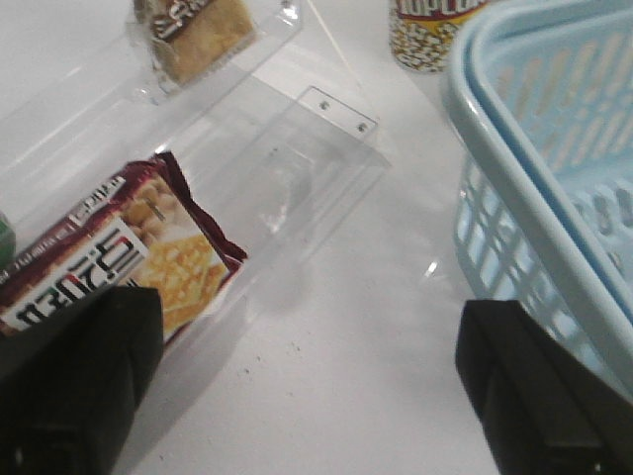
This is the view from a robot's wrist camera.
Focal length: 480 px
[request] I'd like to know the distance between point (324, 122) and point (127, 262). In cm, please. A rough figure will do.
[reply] around 25 centimeters
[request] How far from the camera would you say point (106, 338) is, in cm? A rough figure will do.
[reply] around 9 centimeters
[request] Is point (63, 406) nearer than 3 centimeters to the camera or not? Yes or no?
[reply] no
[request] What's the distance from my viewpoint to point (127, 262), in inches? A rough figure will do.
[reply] around 12 inches
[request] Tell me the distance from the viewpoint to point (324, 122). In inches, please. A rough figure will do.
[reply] around 19 inches
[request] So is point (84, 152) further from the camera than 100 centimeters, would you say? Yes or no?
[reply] no
